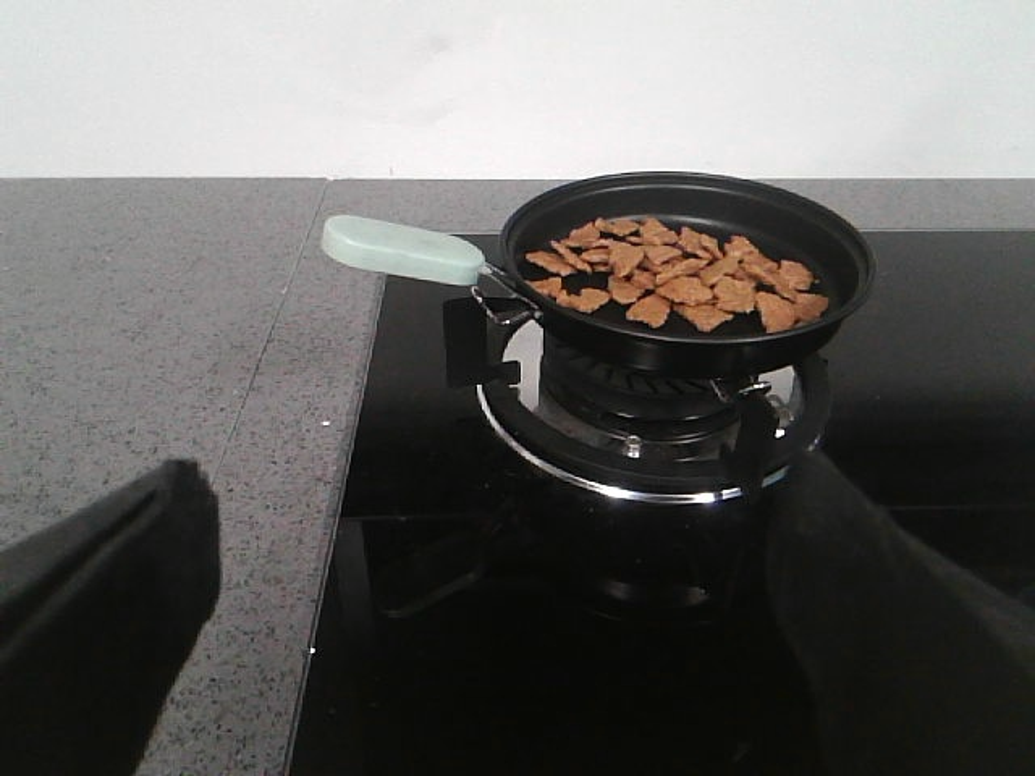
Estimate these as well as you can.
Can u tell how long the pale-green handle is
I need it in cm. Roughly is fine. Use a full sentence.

End to end, the pale-green handle spans about 6 cm.

